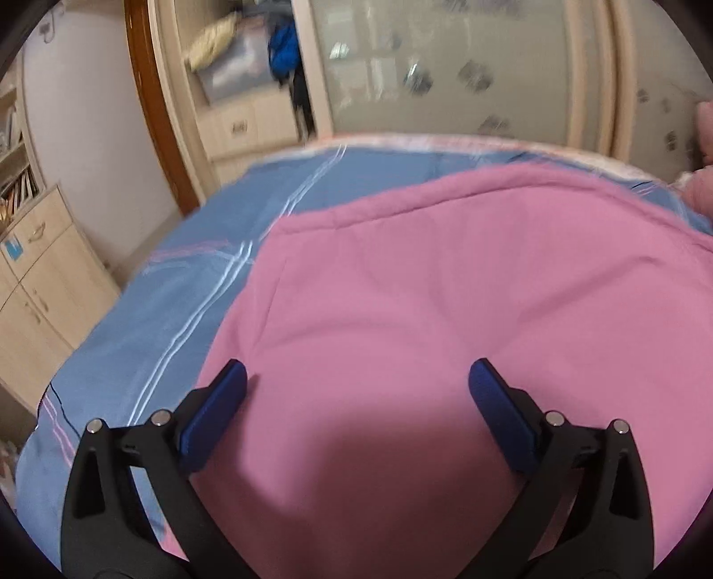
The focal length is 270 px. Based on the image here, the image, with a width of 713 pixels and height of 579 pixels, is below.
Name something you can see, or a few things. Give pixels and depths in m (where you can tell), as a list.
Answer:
- wooden cabinet [40, 285]
- blue striped bedsheet [178, 285]: 0.263 m
- large pink garment [446, 285]

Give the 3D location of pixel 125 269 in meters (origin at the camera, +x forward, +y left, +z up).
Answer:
(1.253, 1.433, 0.091)

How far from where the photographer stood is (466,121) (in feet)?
1.995

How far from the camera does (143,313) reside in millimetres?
238

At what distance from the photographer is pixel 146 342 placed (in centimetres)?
20.4

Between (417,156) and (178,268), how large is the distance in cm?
44.8

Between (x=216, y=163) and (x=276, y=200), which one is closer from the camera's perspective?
(x=276, y=200)

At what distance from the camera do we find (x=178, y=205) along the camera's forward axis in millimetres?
1601

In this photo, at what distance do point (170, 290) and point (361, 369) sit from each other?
0.840ft

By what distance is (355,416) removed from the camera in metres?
0.106

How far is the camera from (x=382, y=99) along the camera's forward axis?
0.613 meters

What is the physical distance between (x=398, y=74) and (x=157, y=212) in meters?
1.697

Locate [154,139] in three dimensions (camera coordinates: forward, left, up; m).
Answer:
(1.221, 1.302, 0.936)

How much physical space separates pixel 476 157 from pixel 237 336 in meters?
0.524

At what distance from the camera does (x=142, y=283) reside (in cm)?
28.8

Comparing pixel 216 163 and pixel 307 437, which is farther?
pixel 216 163

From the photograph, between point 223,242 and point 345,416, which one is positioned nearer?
point 345,416

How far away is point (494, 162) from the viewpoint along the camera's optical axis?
1.458 feet
